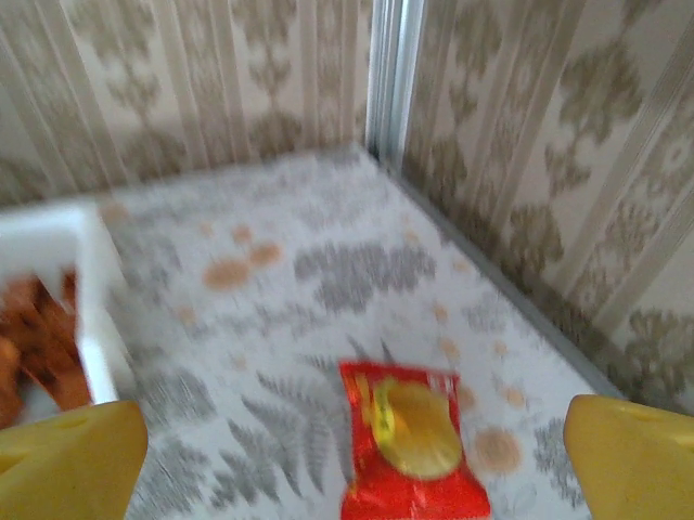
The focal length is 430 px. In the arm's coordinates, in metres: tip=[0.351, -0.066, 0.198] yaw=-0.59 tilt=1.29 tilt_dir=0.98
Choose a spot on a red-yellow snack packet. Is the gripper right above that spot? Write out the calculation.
Red-yellow snack packet: pixel (412, 439)
Spot straight below the gripper: below the image
Offset right in the image ≈ 0.036 m
Offset up in the image ≈ 0.069 m
Image right, in the arm's axes = (cos(yaw), sin(yaw)) = (cos(-0.59), sin(-0.59)) = (0.831, -0.556)
Image up, in the arm's axes = (-sin(yaw), cos(yaw)) = (0.556, 0.831)
Move = offset right · image right + offset up · image up = 0.036 · (0.831, -0.556) + 0.069 · (0.556, 0.831) = (0.068, 0.037) m
New position = tip + move = (0.351, -0.066) + (0.068, 0.037) = (0.419, -0.029) m
Distance to move = √(0.068² + 0.037²) = 0.077 m
Lined up (within 0.02 m)? 0.077 ≥ 0.02, so no
